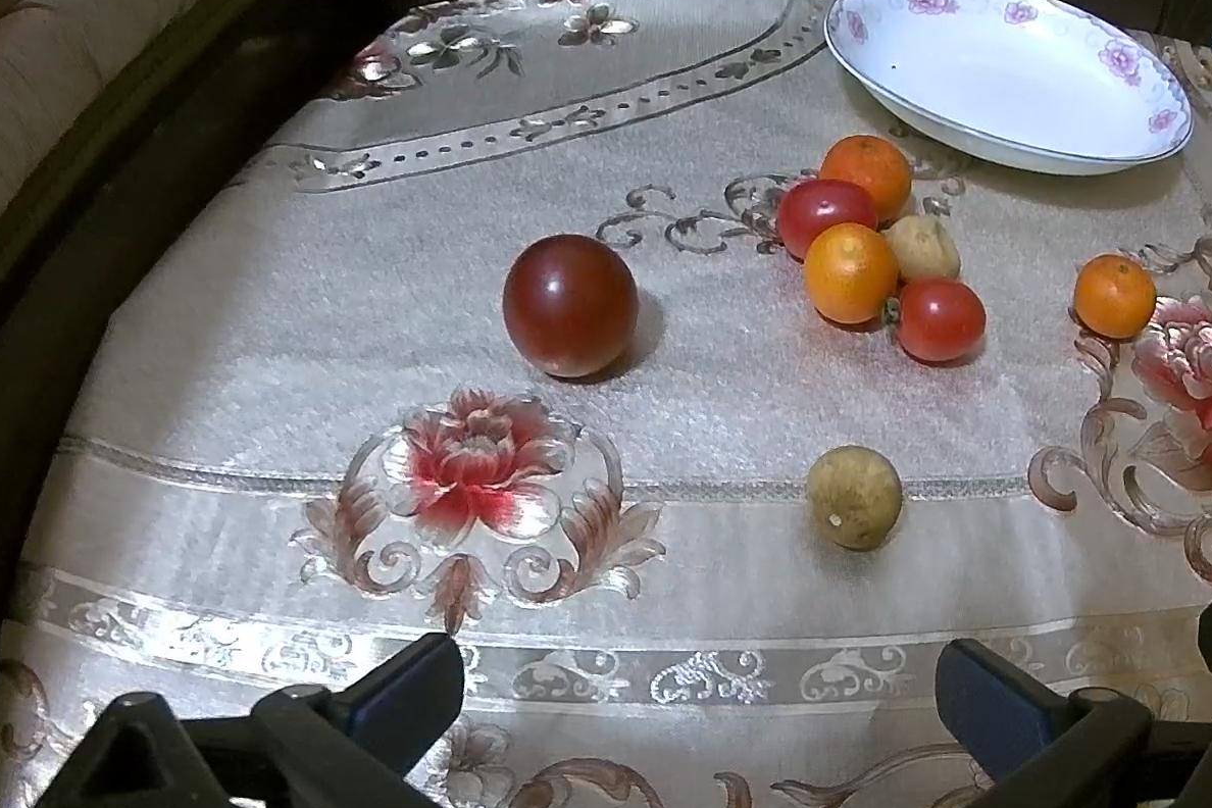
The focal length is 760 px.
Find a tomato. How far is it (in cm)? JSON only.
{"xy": [823, 203], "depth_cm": 24.5}
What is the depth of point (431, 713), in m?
0.121
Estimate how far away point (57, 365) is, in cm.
19.1
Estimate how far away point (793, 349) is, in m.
0.241
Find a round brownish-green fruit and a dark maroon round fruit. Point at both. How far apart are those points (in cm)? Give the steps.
Round brownish-green fruit: at (857, 493), depth ~ 18.8 cm
Dark maroon round fruit: at (568, 291), depth ~ 20.7 cm
Offset in the image plane ~ 9.5 cm
Depth offset = 20.7 - 18.8 = 1.9 cm
Straight-line distance = sqrt(offset in the image plane**2 + depth offset**2) = sqrt(9.5**2 + 1.9**2) = 9.7 cm
